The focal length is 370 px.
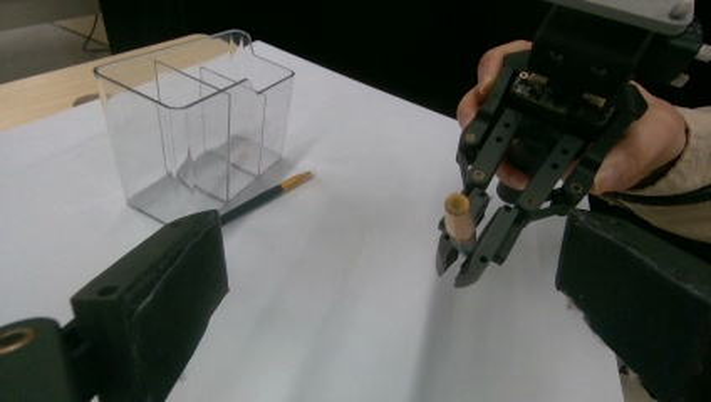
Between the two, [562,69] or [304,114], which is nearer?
[562,69]

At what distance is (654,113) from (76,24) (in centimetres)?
185.8

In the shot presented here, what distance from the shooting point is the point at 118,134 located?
22.0 cm

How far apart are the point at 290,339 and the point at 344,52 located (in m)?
0.86

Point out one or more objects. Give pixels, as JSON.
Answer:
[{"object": "pencil", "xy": [458, 220]}, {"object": "clear box", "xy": [197, 118]}]

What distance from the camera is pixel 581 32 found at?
0.15 meters

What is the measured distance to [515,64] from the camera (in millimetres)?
191

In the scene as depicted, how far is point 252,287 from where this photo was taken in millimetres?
239

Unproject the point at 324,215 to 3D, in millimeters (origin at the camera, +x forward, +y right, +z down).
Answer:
(305, -26, 12)

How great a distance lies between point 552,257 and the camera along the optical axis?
1.105 ft

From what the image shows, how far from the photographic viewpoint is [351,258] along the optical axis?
0.28 m

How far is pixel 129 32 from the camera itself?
3.730ft

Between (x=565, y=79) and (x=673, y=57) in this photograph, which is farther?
(x=565, y=79)

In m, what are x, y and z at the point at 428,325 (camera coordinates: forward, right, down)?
(0.250, 0.050, 0.086)

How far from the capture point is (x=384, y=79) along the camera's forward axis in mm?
910

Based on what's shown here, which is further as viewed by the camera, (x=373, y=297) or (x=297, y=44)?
(x=297, y=44)

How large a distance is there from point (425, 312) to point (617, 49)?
7.40 inches

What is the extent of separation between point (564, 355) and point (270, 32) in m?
1.06
